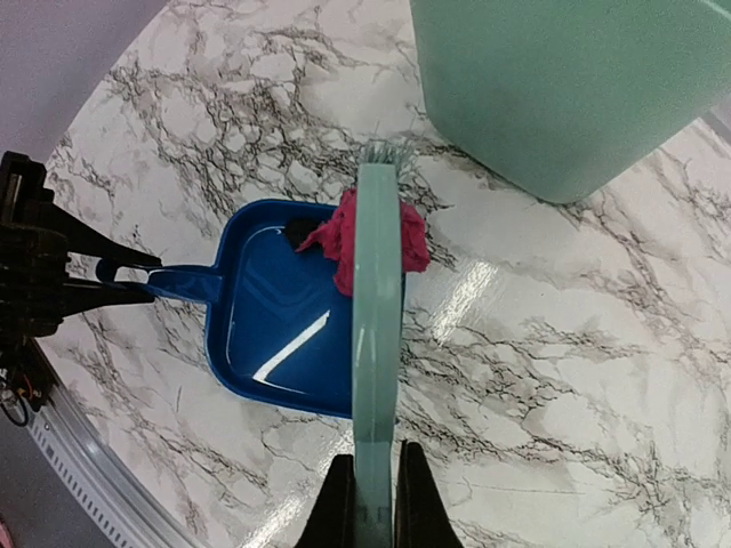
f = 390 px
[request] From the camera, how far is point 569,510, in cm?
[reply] 27.7 centimeters
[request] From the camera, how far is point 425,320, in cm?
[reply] 32.6 centimeters
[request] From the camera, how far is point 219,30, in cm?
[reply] 41.8 centimeters
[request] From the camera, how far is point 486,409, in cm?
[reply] 30.6 centimeters
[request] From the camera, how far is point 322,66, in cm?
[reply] 38.1 centimeters
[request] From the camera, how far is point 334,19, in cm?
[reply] 39.0 centimeters
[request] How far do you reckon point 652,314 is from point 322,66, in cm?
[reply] 41.2 centimeters
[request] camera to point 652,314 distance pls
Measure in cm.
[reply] 29.0 centimeters
